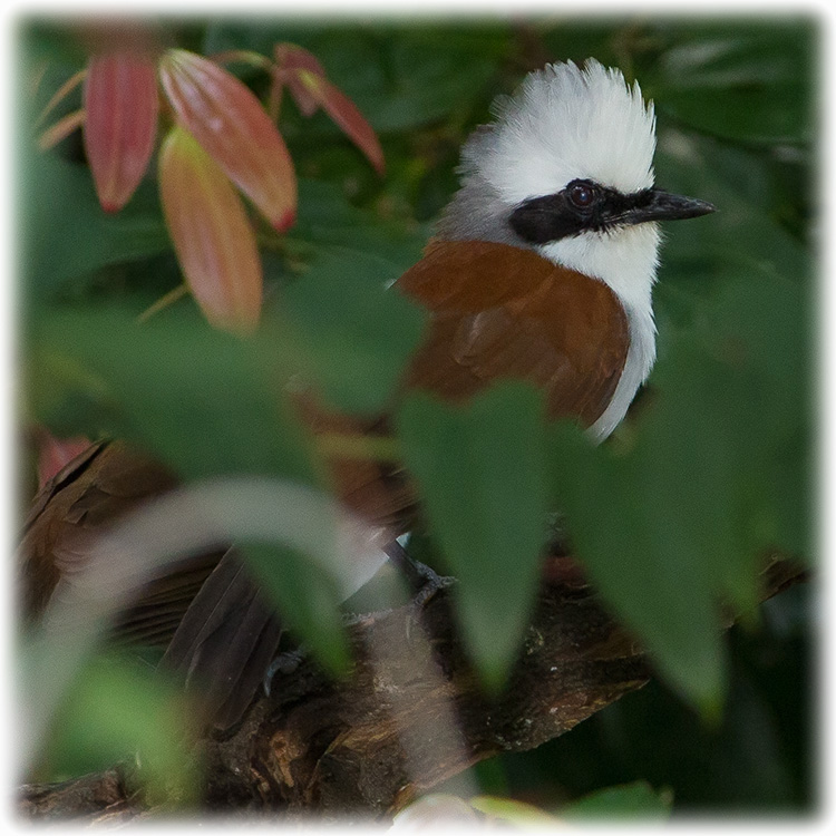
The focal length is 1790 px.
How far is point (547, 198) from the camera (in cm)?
64.0
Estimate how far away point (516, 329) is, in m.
0.519
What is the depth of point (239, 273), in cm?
43.0
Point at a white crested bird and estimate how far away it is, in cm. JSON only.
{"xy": [489, 322], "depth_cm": 51.4}
